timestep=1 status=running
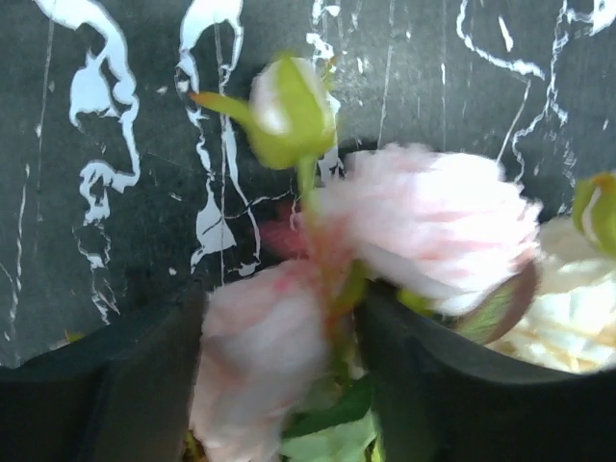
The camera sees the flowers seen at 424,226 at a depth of 121mm.
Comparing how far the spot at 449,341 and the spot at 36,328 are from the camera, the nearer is the spot at 449,341.
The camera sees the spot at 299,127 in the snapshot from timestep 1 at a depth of 132mm.
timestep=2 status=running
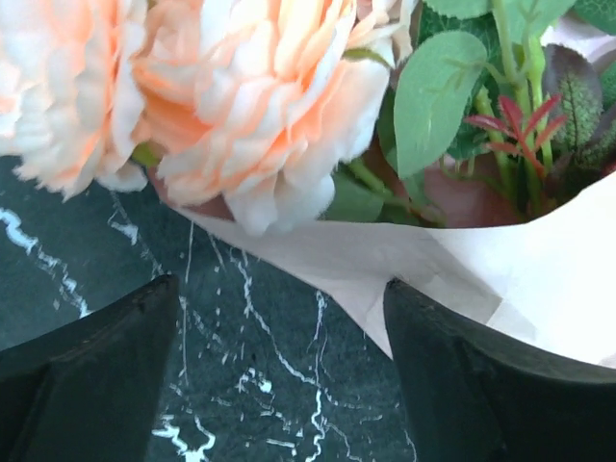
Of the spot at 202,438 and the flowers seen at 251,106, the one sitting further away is the spot at 202,438.
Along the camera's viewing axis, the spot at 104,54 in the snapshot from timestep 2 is 77mm out.
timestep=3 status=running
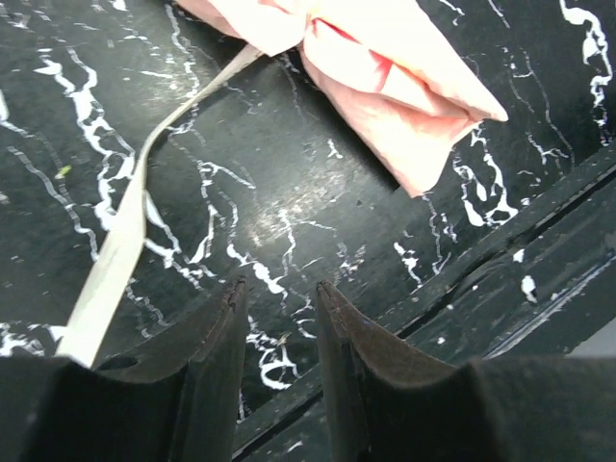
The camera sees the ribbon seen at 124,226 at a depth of 271mm.
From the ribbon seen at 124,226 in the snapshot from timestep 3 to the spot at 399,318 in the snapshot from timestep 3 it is 221mm.
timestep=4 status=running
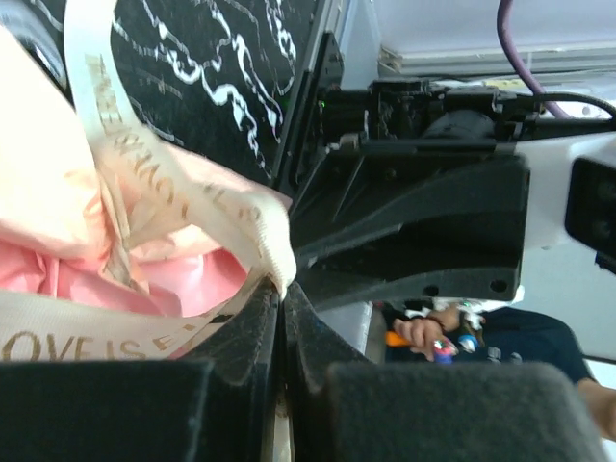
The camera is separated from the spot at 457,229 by 213mm.
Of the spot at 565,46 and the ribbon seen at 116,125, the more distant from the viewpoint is the spot at 565,46.
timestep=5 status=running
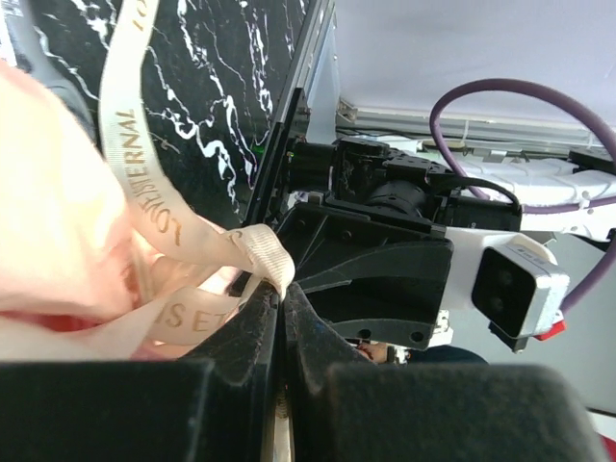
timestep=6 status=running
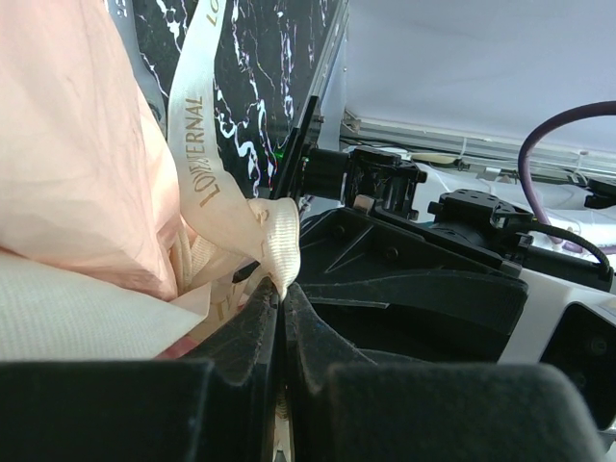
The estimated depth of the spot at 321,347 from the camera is 82mm.
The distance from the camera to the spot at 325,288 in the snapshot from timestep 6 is 173mm.
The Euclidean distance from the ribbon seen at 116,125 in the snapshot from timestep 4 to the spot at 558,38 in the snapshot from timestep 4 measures 751mm.
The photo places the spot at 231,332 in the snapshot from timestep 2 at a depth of 190mm.
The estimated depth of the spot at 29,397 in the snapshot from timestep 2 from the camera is 60mm.
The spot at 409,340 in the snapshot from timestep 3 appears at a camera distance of 350mm.
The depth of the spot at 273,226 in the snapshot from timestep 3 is 298mm.
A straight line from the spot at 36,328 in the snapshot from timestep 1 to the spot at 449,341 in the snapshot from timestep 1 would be 153mm long.
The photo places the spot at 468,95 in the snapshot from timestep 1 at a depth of 151mm.
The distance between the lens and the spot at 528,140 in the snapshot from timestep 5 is 797mm.
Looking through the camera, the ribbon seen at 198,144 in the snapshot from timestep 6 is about 209mm away.
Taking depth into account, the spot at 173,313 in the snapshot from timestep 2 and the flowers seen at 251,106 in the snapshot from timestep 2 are 86mm apart.
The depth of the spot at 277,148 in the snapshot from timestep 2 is 92mm.
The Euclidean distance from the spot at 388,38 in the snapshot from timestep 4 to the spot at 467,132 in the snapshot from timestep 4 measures 574mm.
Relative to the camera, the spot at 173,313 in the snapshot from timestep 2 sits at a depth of 141mm.
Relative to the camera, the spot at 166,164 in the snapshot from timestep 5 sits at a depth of 271mm.
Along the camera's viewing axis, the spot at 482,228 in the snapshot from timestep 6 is 318mm out.
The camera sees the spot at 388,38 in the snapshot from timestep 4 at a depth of 763mm.
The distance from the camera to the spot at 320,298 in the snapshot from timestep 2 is 192mm.
